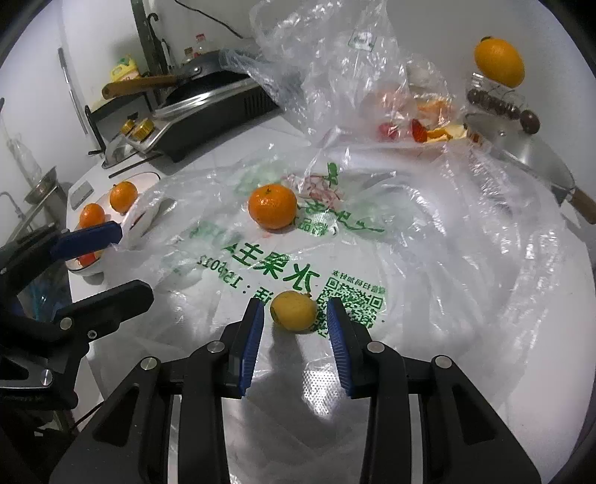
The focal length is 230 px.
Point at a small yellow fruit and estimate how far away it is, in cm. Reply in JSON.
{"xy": [294, 311], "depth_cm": 12.6}
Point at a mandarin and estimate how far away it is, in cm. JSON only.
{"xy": [272, 206], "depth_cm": 17.7}
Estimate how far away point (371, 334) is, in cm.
12.8
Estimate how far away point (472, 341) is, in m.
0.106
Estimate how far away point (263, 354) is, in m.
0.130
